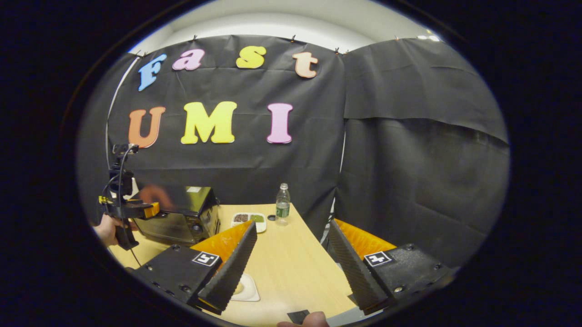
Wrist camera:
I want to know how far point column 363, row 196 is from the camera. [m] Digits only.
0.822
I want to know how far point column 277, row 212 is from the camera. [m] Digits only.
0.601
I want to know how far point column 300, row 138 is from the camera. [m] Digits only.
0.991
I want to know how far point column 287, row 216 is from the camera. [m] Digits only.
0.616
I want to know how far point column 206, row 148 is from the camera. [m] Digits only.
0.822
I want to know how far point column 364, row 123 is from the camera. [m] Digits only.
0.862
